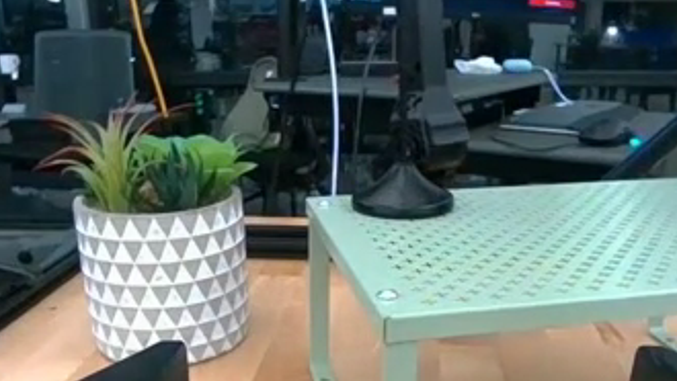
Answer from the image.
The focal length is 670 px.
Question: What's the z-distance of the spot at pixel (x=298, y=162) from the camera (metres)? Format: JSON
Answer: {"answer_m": 1.440}

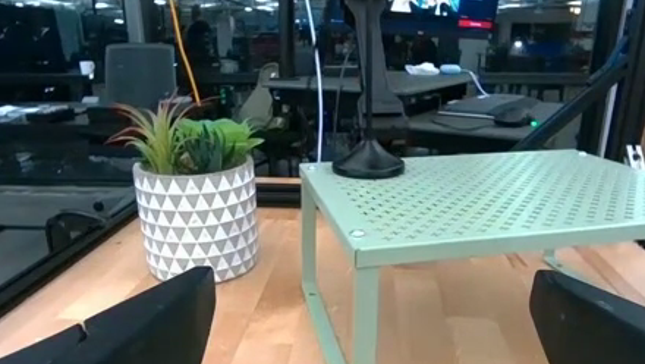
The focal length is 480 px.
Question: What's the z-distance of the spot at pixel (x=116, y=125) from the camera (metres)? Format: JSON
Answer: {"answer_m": 2.033}

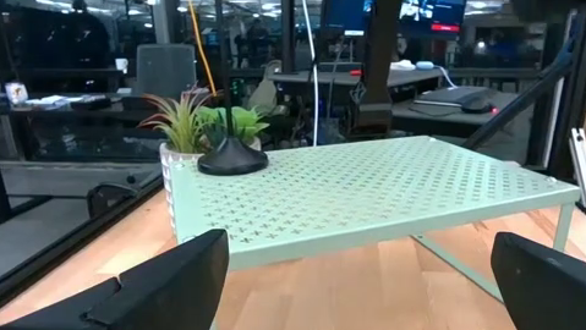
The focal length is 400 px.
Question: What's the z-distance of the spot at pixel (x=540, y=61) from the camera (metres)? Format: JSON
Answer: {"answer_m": 3.328}

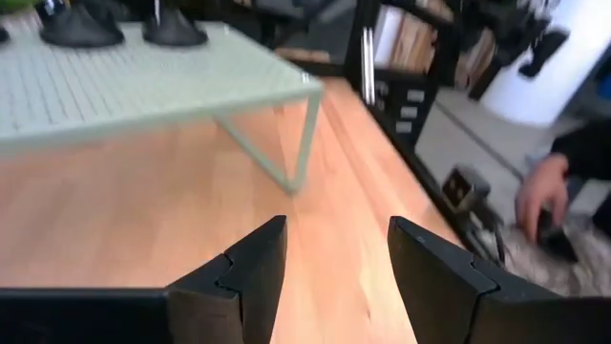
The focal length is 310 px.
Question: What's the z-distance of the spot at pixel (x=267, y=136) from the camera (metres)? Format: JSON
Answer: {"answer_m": 0.476}

